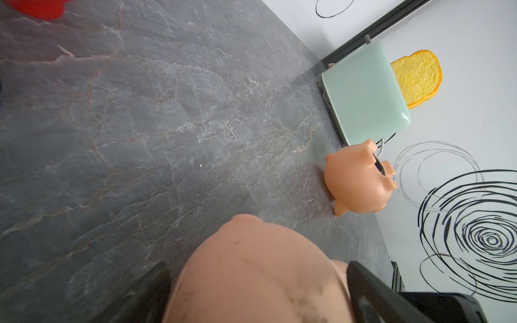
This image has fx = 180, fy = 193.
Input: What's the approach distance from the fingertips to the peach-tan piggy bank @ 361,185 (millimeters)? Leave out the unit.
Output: 185
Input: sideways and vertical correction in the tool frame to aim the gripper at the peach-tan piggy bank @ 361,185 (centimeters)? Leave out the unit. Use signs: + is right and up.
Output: [17.1, -7.5]
